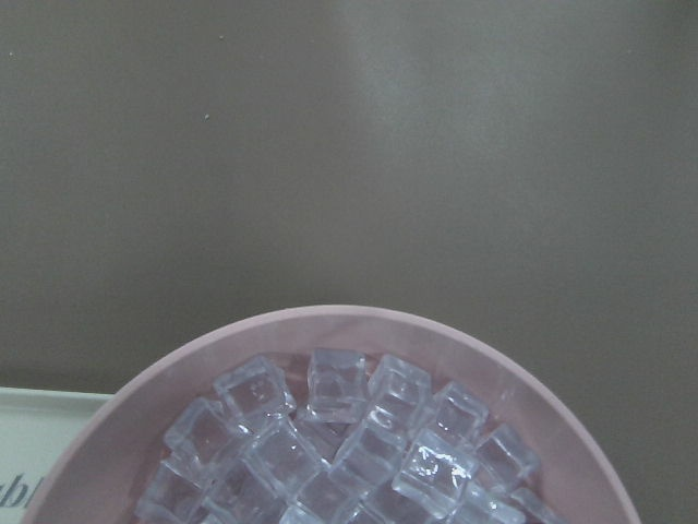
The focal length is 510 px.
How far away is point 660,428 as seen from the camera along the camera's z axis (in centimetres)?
27.4

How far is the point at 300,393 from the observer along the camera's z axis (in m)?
0.207

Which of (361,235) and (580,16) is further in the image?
(580,16)

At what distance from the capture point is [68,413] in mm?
249

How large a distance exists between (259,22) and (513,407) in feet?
0.907

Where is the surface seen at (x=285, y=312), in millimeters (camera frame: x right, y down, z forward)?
(-22, 16, 174)

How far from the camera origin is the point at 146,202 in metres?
0.285

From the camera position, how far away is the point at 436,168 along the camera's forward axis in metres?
0.307

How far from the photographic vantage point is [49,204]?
28.0 centimetres

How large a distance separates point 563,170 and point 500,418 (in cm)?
18.3

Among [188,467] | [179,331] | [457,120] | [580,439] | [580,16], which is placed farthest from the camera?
[580,16]

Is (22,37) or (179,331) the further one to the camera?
(22,37)

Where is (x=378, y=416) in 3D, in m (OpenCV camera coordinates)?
(0.012, 0.061, 0.205)

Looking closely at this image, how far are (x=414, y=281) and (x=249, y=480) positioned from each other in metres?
0.139

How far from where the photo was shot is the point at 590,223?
0.306 metres

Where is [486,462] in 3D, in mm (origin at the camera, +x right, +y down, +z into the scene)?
(54, 77, 198)

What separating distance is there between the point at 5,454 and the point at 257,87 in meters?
0.237

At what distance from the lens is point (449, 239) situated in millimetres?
295

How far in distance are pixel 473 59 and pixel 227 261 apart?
0.206 meters

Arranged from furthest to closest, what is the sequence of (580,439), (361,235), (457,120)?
(457,120) > (361,235) > (580,439)

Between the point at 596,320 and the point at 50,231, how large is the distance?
0.307m

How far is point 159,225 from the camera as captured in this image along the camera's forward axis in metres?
0.282

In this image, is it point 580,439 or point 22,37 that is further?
point 22,37
